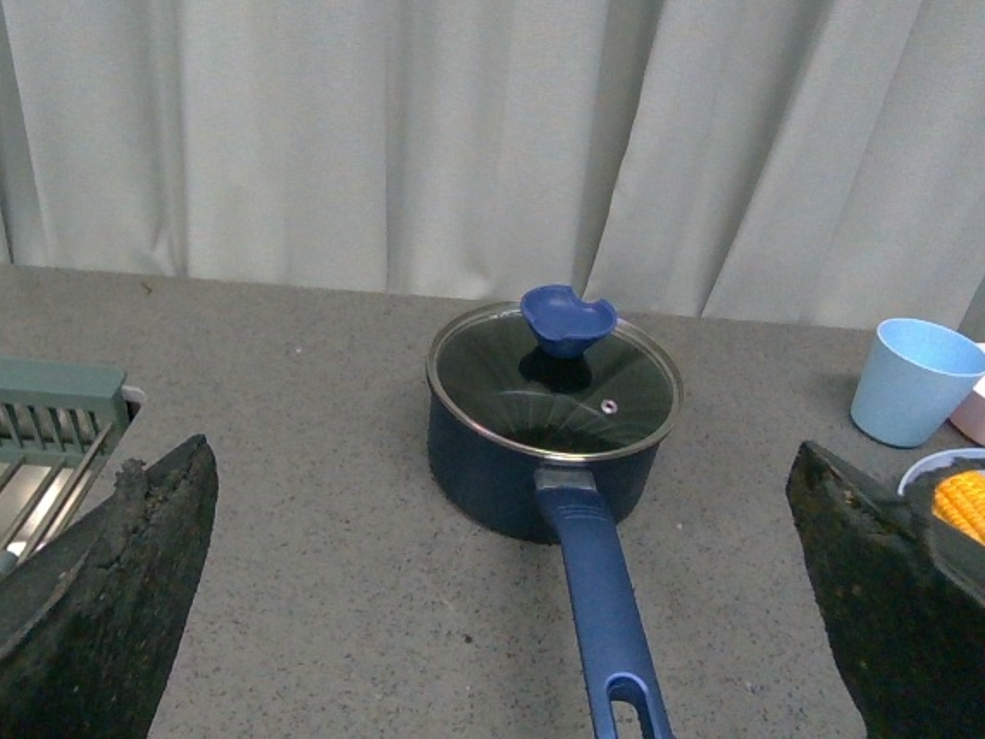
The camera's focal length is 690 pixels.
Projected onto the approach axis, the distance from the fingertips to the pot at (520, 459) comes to 23.5 cm.
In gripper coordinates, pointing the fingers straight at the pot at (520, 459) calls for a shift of 4.1 cm right and 19.8 cm down.
